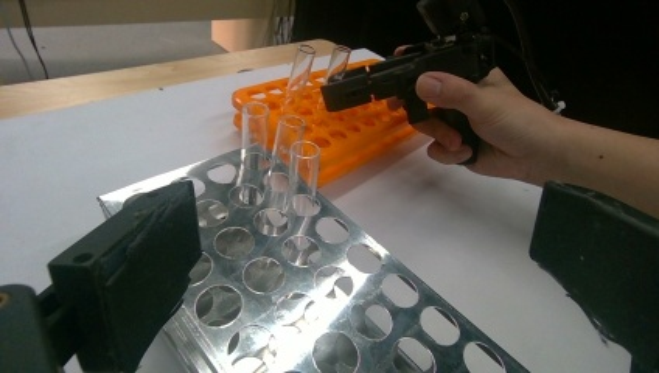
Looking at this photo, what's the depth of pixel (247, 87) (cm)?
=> Depth: 33.2 centimeters.
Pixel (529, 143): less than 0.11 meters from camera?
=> Nope
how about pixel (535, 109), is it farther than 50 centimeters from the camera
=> Nope
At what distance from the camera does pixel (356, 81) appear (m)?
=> Roughly 0.274 meters.
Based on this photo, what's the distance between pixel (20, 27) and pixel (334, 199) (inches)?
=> The distance is about 55.7 inches.
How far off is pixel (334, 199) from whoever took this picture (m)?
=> The camera is 0.313 meters from pixel (334, 199).
